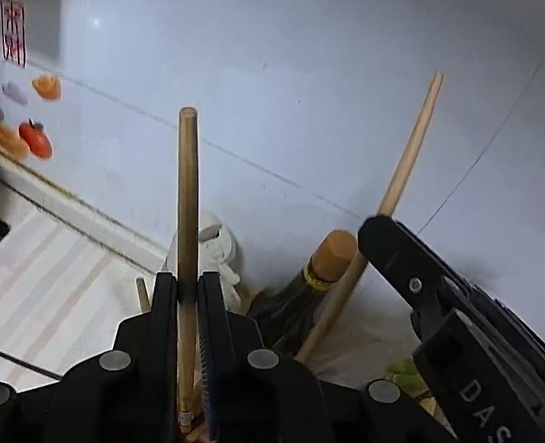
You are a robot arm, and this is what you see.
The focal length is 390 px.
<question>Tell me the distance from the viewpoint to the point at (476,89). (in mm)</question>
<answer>Looks like 250 mm.</answer>
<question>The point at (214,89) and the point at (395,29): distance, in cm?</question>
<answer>Best guess: 15.9 cm.</answer>
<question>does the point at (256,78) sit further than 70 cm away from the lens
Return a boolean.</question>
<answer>false</answer>
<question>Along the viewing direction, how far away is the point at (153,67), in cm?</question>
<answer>The point at (153,67) sits about 31.7 cm away.</answer>
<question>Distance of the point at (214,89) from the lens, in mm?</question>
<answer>That's 317 mm.</answer>
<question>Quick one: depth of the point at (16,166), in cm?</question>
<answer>The depth is 47.8 cm.</answer>
